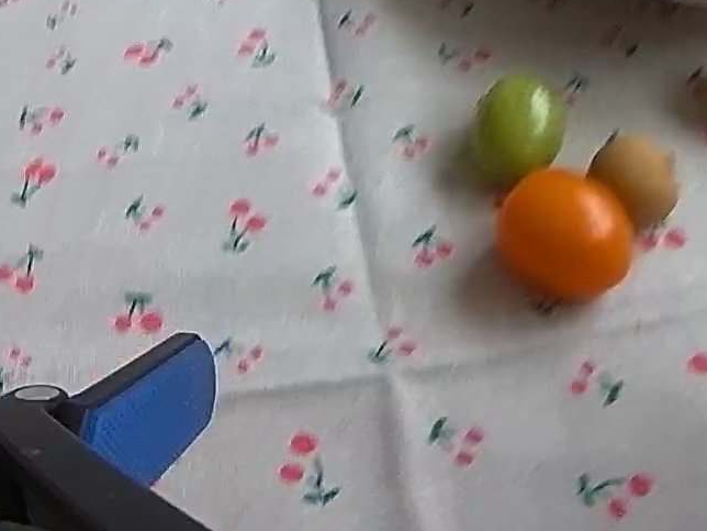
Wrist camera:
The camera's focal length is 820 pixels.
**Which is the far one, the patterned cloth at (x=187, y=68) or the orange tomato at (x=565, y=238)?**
The patterned cloth

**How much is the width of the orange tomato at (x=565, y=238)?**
37 mm

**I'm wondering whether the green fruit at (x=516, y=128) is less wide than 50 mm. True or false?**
True

